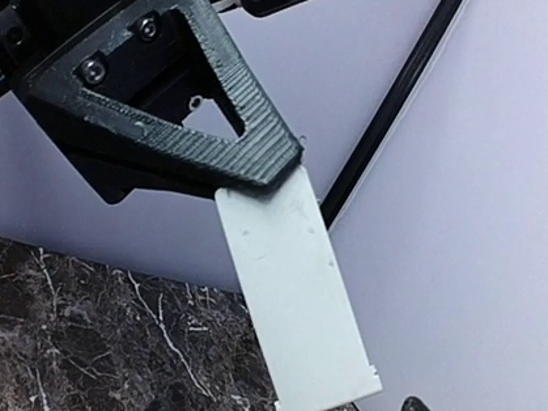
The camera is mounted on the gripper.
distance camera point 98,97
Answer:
0.114 meters.
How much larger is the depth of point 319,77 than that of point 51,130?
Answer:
0.691 meters.
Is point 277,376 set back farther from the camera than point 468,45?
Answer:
No.
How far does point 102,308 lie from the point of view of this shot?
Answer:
0.627 meters.
